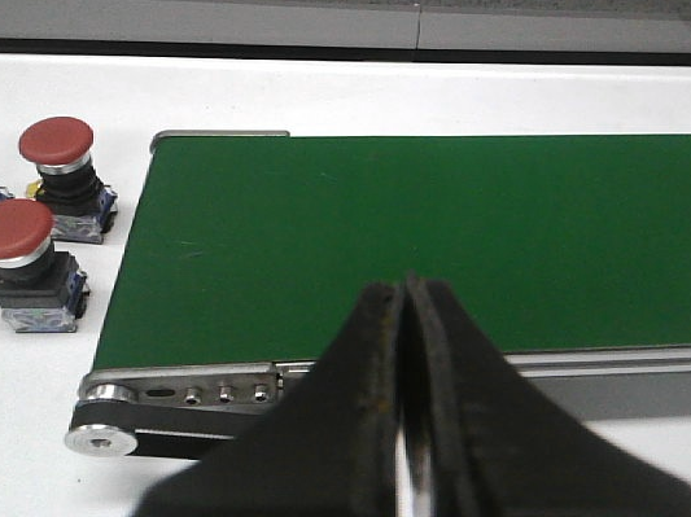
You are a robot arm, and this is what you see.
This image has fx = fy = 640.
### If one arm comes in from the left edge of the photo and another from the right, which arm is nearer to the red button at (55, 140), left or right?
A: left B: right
A

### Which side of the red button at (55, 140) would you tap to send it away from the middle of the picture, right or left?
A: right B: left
A

